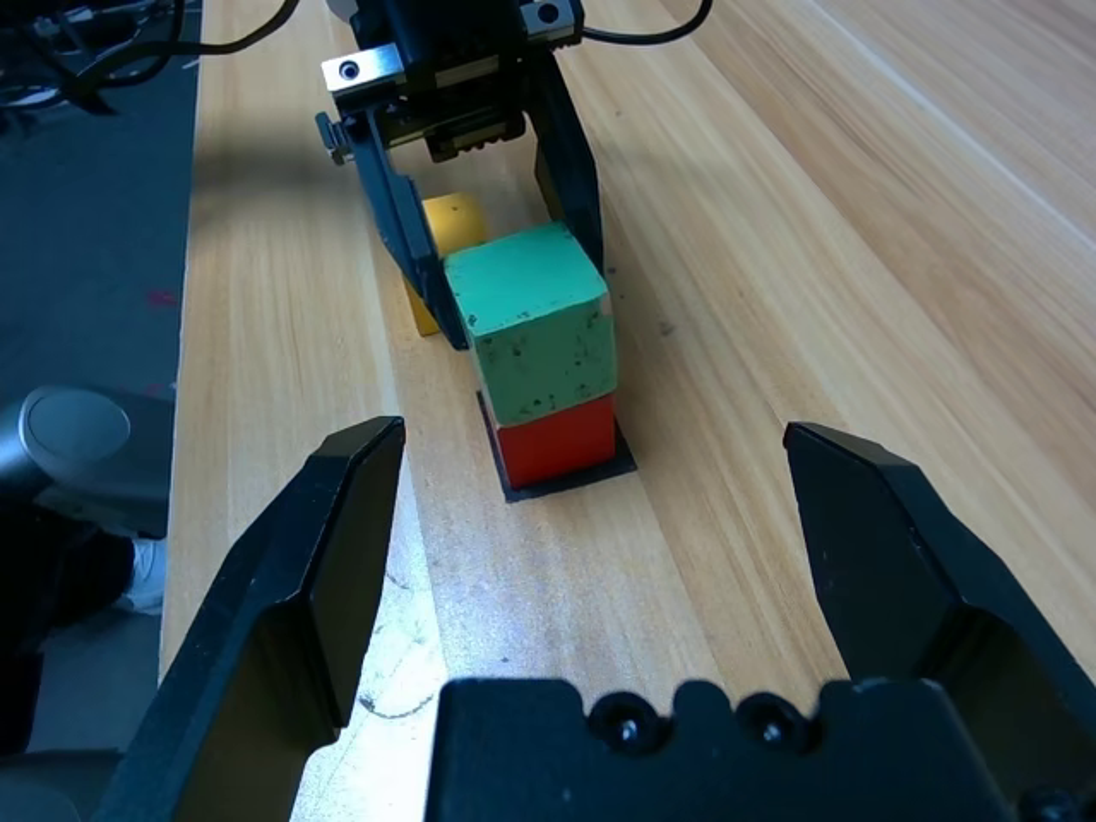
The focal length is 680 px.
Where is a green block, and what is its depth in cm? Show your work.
Position in the image: (531, 291)
Endpoints: (510, 235), (568, 407)
Span in the image = sqrt((568 - 510)**2 + (407 - 235)**2) = 182 px
Physical span ~ 5.7 cm
Depth = focal length * physical span / span in the image = 680 * 5.7 / 182 = 21.3 cm
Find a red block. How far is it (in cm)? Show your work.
Position in the image: (572, 440)
Endpoints: (499, 453), (613, 433)
Span in the image = sqrt((613 - 499)**2 + (453 - 433)**2) = 116 px
Physical span ~ 4.1 cm
Depth = focal length * physical span / span in the image = 680 * 4.1 / 116 = 24.0 cm
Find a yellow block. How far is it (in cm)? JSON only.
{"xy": [454, 214], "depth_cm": 28.0}
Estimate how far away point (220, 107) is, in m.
0.421
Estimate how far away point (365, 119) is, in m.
0.213
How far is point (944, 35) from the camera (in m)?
0.397
